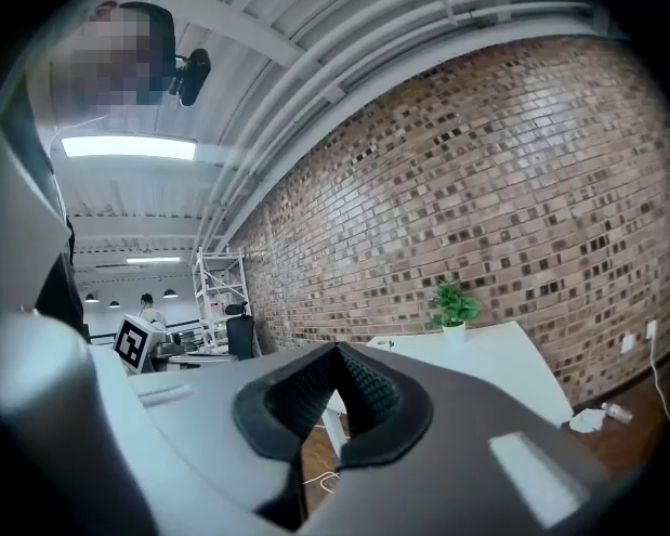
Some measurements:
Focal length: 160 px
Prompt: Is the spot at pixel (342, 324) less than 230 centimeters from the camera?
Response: yes

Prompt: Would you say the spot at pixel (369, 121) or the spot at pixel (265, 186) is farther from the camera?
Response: The farther one is the spot at pixel (265, 186).

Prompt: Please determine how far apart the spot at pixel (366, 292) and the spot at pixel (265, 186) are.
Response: Around 173.6 centimeters.

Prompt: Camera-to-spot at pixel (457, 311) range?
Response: Roughly 59.0 centimeters from the viewpoint.

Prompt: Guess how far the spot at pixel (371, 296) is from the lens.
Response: 102.0 centimeters or so.

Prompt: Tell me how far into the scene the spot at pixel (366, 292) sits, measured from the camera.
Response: The spot at pixel (366, 292) sits about 104.3 centimeters away.

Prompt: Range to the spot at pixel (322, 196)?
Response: Roughly 123.5 centimeters.

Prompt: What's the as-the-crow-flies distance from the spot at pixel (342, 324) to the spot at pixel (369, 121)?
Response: Around 150.0 centimeters, point to point.

